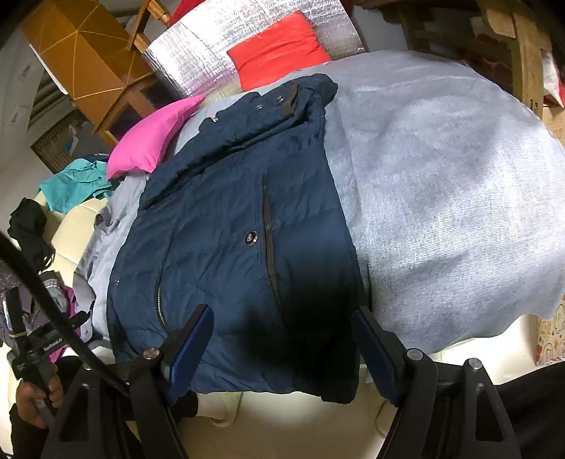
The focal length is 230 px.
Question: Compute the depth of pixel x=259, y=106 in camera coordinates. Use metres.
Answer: 0.362 m.

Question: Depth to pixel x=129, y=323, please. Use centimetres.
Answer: 27.7 cm.

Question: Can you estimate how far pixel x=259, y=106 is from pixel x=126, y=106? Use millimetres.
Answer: 1036 mm.

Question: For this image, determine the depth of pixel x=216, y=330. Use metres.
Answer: 0.194 m.

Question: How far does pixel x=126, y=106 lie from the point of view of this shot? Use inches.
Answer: 34.3 in.

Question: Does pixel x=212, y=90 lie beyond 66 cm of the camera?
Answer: Yes.

